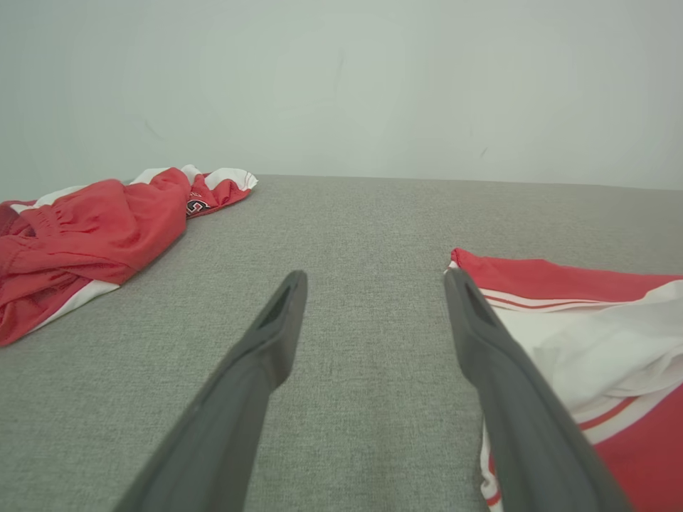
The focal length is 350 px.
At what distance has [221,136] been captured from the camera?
0.62 meters

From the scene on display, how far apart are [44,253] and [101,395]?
112 mm

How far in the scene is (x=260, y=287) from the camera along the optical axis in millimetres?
262

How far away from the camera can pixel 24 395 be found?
0.20 meters

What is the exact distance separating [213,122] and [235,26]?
0.15 m

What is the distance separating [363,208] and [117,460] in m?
0.28

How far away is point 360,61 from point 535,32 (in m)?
0.28

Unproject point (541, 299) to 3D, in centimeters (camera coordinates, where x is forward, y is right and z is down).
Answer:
(23.9, 14.8, 3.2)

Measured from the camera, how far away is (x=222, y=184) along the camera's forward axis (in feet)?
1.29

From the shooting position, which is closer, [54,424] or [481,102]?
[54,424]

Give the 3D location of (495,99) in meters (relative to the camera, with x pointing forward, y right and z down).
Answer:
(0.573, 0.265, -0.269)

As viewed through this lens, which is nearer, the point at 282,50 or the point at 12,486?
the point at 12,486

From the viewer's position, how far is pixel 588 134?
23.34 inches

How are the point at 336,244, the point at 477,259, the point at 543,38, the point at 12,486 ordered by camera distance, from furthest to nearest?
the point at 543,38 > the point at 336,244 > the point at 477,259 > the point at 12,486

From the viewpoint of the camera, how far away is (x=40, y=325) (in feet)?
0.79

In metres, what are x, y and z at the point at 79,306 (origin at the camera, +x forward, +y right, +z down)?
(0.254, -0.185, 0.036)

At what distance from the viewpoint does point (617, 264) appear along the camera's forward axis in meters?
0.28

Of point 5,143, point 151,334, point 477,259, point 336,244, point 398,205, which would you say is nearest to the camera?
point 151,334

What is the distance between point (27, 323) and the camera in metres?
0.24

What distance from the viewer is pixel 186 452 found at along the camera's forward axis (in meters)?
0.06

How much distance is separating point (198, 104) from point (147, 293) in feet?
1.46

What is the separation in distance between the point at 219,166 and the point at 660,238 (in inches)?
25.67

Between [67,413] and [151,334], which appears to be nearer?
[67,413]
